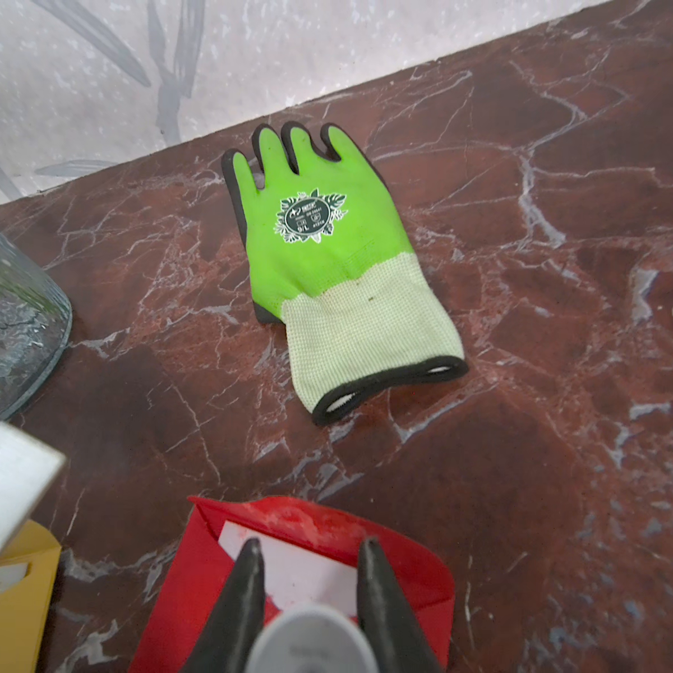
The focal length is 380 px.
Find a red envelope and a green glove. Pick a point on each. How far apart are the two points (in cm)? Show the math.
Red envelope: at (322, 529), depth ≈ 14.6 cm
Green glove: at (337, 281), depth ≈ 21.1 cm
Gap across the image ≈ 9.8 cm
Depth gap = 21.1 - 14.6 = 6.5 cm
Total distance = √(gap across the image² + depth gap²) = √(9.8² + 6.5²) = 11.8 cm
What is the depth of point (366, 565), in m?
0.083
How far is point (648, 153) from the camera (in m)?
0.215
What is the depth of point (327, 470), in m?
0.167
